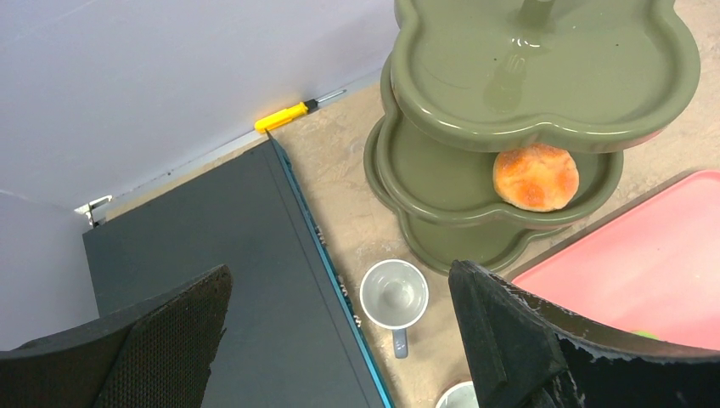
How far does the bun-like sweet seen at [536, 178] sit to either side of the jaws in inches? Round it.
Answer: right by 6
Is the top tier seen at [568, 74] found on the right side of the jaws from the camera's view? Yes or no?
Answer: yes
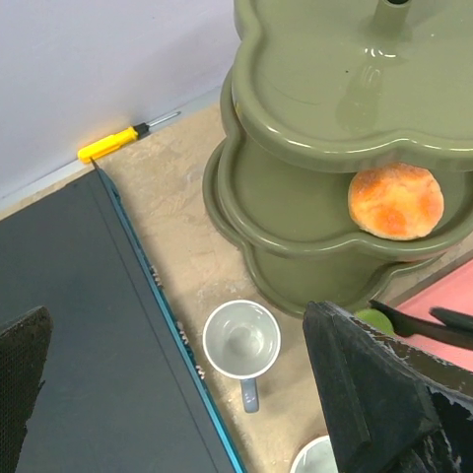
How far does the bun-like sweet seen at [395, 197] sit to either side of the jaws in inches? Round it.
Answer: right by 6
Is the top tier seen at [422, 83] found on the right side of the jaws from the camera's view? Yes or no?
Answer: yes
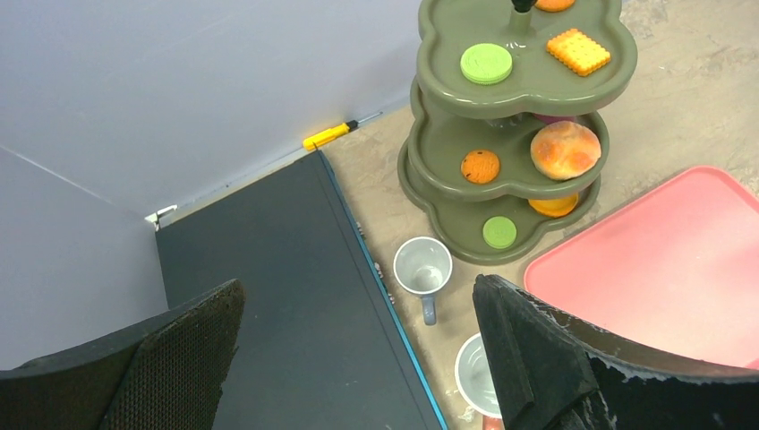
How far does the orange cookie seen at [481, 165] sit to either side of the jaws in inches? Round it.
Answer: right by 4
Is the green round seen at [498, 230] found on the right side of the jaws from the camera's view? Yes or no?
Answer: yes
